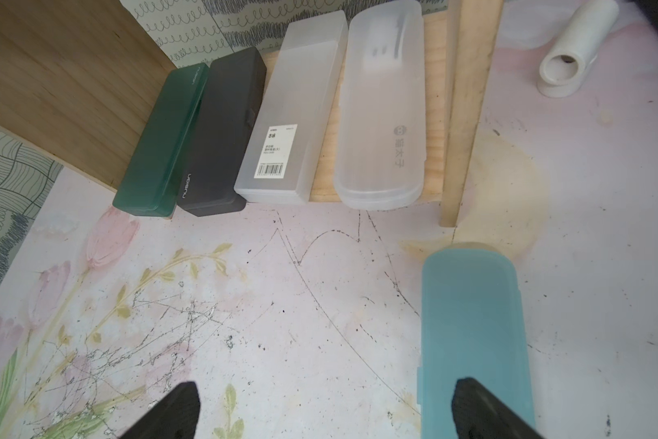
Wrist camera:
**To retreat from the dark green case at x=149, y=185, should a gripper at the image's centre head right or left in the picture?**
right

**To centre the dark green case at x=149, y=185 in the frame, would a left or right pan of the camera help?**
left

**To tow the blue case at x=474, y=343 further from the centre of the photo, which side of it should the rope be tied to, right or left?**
right

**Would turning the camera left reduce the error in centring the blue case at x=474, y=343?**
no

